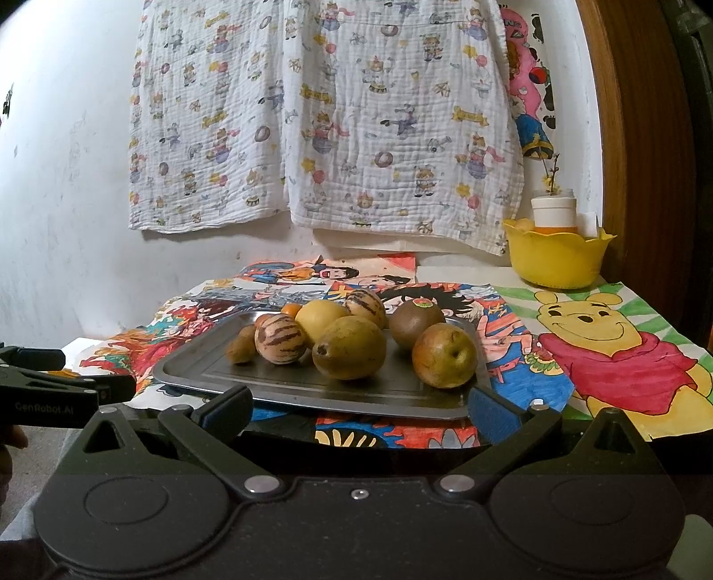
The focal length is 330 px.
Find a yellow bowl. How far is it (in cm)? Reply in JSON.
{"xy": [557, 259], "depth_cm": 44.4}
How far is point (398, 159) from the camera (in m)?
0.595
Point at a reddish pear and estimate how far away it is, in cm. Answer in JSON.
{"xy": [444, 356], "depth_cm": 23.3}
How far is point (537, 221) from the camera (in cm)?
49.1
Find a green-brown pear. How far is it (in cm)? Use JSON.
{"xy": [350, 348], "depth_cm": 25.5}
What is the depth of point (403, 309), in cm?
33.0
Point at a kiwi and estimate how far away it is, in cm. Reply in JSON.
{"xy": [415, 322], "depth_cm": 31.1}
